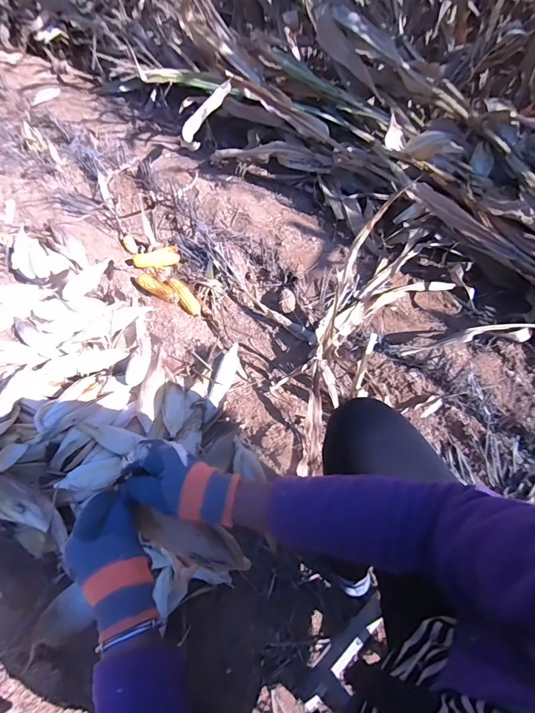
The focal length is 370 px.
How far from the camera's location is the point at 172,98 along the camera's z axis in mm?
1764

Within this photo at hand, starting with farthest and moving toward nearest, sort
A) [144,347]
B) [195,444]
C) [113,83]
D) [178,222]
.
[113,83], [178,222], [144,347], [195,444]

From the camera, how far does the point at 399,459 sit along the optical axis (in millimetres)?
519

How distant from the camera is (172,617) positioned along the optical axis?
2.376 feet

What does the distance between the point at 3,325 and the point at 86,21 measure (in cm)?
196.9

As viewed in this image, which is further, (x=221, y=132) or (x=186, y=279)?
(x=221, y=132)

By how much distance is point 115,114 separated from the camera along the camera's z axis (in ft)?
5.890

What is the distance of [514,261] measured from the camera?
41.62 inches

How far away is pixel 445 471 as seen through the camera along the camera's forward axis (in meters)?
0.513

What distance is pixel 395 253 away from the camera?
131.1 cm

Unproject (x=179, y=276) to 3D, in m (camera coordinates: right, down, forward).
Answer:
(-0.304, -0.277, 1.263)

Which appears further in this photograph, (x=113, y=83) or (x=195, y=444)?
(x=113, y=83)

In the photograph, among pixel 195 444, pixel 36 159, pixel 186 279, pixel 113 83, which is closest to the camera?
pixel 195 444

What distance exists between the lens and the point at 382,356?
103.2 cm

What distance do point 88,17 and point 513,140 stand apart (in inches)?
90.65

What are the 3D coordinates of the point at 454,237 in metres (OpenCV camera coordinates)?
(0.600, -0.382, 1.180)

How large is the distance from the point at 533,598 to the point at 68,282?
1341mm

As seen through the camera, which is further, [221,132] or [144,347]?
[221,132]

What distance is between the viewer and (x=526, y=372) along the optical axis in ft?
3.289

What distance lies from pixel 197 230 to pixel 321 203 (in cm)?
49.6

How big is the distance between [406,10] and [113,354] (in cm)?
158.6

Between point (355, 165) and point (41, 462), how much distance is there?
1.361 m

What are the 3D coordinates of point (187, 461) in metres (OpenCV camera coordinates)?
(-0.085, 0.112, 0.390)
